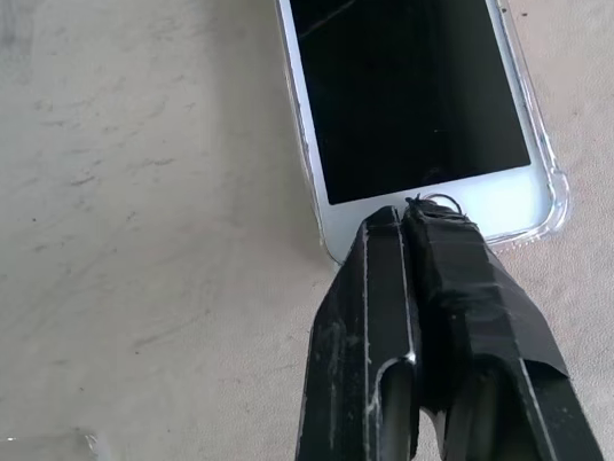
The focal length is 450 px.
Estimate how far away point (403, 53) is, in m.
0.11
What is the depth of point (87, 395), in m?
0.11
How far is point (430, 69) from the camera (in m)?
0.11
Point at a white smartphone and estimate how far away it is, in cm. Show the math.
Location: (406, 83)
Edge pixels: (291, 91), (512, 49)
Span in pixels = √((512 - 291)² + (91 - 49)²) = 225 px
Actual span ≈ 5.4 cm
Distance from the camera = focal length × actual span / span in pixels = 450 × 5.4 / 225 = 10.8 cm
